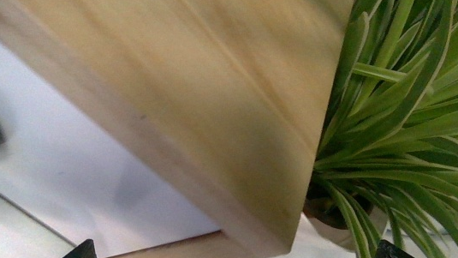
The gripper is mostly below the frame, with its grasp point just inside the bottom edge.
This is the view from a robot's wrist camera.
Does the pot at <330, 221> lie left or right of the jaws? right
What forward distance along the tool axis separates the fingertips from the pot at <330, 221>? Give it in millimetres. about 116mm
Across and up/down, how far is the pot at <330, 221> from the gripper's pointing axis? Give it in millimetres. 83mm to the right / 81mm down
